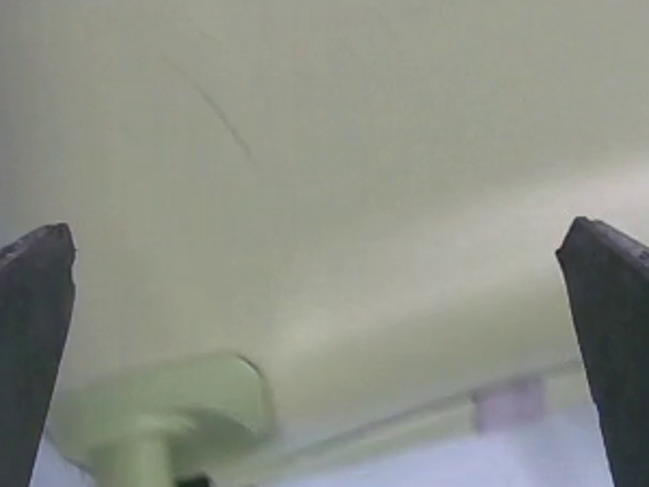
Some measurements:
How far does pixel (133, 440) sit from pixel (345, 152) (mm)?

Close to 119 mm.

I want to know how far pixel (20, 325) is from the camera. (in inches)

I'd estimate 4.8 in.

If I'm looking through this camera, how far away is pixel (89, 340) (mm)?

Estimated at 274 mm.

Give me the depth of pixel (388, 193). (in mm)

Somewhere near 287 mm.

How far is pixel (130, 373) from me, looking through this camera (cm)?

I'd estimate 27.3 cm.

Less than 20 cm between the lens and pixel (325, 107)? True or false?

false

